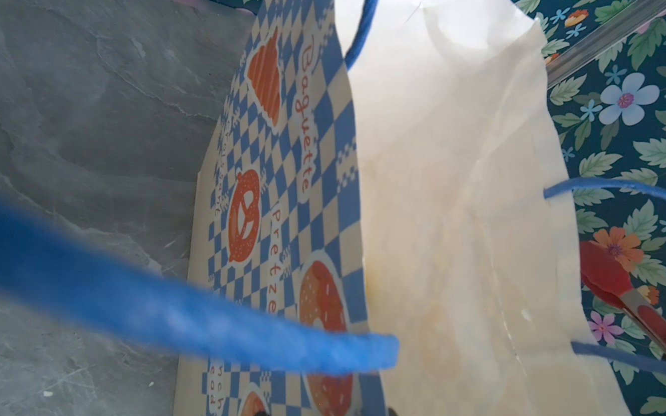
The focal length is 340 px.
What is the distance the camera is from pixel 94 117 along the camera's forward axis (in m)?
0.332

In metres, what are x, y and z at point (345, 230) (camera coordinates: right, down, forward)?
(0.003, 0.006, 0.087)

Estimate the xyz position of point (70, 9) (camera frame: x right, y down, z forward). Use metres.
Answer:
(-0.274, -0.193, 0.361)

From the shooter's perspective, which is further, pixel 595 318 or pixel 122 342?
pixel 595 318

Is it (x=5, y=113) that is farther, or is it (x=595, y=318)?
(x=595, y=318)

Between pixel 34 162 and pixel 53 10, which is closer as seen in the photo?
pixel 34 162

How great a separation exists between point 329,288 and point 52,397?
286 millimetres

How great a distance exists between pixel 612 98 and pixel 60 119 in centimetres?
87.4

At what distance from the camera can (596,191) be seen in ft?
2.216

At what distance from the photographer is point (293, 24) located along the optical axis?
135 millimetres

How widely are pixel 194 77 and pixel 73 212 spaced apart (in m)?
0.198

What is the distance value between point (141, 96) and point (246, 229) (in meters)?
0.281

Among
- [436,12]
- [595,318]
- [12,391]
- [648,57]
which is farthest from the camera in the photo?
[595,318]

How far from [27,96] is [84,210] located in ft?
0.373

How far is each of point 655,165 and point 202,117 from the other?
29.78 inches

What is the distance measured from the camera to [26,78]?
315 mm

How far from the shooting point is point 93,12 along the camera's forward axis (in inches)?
14.72

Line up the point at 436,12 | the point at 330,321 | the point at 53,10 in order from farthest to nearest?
the point at 53,10, the point at 436,12, the point at 330,321

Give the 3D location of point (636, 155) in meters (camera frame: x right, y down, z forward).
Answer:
(0.560, -0.088, 0.628)

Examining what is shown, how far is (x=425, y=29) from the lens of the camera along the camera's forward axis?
0.651 ft

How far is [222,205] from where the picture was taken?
219 mm

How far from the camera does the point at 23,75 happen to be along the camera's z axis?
12.39 inches

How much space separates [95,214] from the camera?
300 mm
